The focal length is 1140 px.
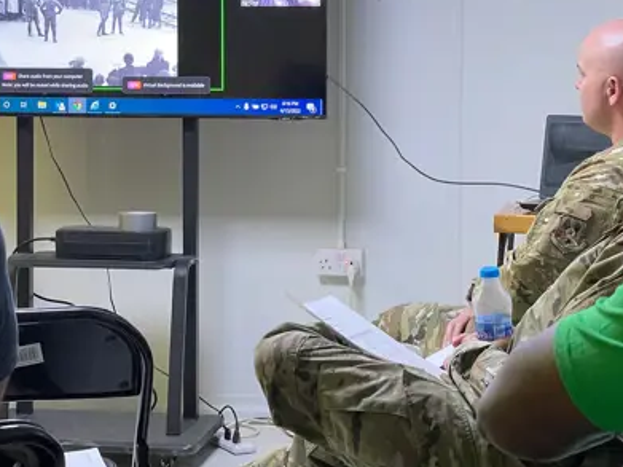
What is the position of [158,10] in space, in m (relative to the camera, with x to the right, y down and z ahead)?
(-0.45, -0.66, 3.39)

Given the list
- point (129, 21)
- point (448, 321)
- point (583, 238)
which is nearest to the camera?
point (583, 238)

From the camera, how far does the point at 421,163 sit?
367cm

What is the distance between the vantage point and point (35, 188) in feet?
12.5

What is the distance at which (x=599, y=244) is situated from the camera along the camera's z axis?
5.25 feet

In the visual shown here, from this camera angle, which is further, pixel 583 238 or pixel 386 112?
pixel 386 112

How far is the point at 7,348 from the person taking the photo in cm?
131

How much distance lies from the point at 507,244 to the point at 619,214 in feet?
4.18

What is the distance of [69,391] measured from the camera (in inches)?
60.8

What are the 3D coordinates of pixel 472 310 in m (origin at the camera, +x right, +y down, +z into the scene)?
(0.35, 0.17, 2.47)

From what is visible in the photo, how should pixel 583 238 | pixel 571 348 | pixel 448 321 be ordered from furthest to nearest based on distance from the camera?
pixel 448 321 → pixel 583 238 → pixel 571 348

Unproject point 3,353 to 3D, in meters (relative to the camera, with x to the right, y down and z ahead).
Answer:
(-0.35, 0.14, 1.31)

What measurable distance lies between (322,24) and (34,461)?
2.44 metres

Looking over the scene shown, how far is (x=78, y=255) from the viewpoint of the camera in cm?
334

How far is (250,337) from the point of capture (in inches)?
149

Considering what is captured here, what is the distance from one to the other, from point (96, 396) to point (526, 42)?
2.42 m

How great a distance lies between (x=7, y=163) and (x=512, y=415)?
291 cm

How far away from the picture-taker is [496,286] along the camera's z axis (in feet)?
7.12

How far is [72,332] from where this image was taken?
1533mm

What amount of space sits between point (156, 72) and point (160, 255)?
0.55 m

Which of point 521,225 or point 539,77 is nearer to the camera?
point 521,225

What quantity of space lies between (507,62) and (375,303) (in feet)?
2.90
